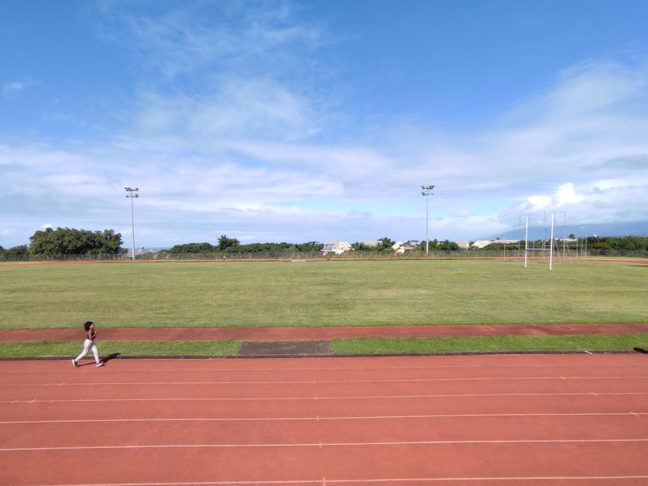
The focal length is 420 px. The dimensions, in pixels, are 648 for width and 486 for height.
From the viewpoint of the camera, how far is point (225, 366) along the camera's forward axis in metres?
11.6

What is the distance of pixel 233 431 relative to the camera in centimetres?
767

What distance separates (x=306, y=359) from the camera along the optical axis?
40.2ft

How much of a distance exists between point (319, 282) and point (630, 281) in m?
24.3

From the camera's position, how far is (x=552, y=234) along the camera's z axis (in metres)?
43.1

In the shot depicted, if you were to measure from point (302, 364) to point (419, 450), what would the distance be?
5233 millimetres

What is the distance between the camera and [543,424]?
8003mm

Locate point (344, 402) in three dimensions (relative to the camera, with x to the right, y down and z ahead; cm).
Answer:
(47, 356, 912)

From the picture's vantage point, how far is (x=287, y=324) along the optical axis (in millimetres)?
16958

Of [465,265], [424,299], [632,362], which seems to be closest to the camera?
[632,362]

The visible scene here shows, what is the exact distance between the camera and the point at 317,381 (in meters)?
10.4

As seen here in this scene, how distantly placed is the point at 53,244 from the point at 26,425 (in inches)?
3342

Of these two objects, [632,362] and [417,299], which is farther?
[417,299]

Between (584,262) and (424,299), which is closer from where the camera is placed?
(424,299)

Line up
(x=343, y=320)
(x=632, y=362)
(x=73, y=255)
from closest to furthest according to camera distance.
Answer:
(x=632, y=362), (x=343, y=320), (x=73, y=255)

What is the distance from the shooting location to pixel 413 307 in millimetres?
20970

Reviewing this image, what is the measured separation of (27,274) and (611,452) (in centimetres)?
5269

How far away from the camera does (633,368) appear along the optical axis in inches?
447

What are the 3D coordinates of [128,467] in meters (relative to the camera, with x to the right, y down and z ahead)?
(-3.11, 3.61, 6.43)

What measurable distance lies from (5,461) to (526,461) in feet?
28.1

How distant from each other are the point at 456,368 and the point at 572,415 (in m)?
3.26

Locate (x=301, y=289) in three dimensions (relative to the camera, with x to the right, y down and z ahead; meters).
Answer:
(-1.60, 3.37, 29.57)

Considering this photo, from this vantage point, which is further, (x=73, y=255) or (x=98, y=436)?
(x=73, y=255)
